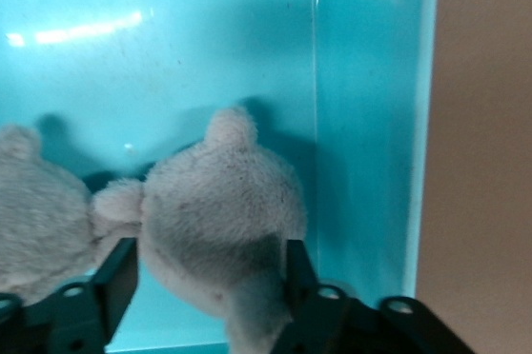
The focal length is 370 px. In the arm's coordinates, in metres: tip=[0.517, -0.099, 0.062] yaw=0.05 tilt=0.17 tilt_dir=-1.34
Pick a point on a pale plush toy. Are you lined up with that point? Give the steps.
Pale plush toy: at (214, 213)
Going straight down, the gripper lands at: (210, 269)
Offset right in the image: about 0.003 m
Offset up in the image: about 0.025 m
Image right, in the arm's axes = (cos(yaw), sin(yaw)) = (cos(0.05), sin(0.05)) = (0.999, 0.050)
Image up, in the arm's axes = (-sin(yaw), cos(yaw)) = (-0.050, 0.999)
Move = offset right * image right + offset up * image up = 0.003 * (0.999, 0.050) + 0.025 * (-0.050, 0.999) = (0.002, 0.025) m
Target = tip + move = (0.517, -0.099) + (0.002, 0.025) = (0.519, -0.074) m
Distance to move = sqrt(0.002^2 + 0.025^2) = 0.025 m
Lined up (within 0.02 m)? 0.025 >= 0.02, so no
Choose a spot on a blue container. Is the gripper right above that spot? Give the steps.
Blue container: at (102, 21)
Going straight down, the gripper lands at: (210, 269)
Offset right in the image: about -0.055 m
Offset up in the image: about 0.110 m
Image right, in the arm's axes = (cos(yaw), sin(yaw)) = (cos(0.05), sin(0.05)) = (0.999, 0.050)
Image up, in the arm's axes = (-sin(yaw), cos(yaw)) = (-0.050, 0.999)
Move = offset right * image right + offset up * image up = -0.055 * (0.999, 0.050) + 0.110 * (-0.050, 0.999) = (-0.060, 0.107) m
Target = tip + move = (0.517, -0.099) + (-0.060, 0.107) = (0.457, 0.008) m
Distance to move = sqrt((-0.060)^2 + 0.107^2) = 0.123 m
Lined up (within 0.02 m)? 0.123 >= 0.02, so no
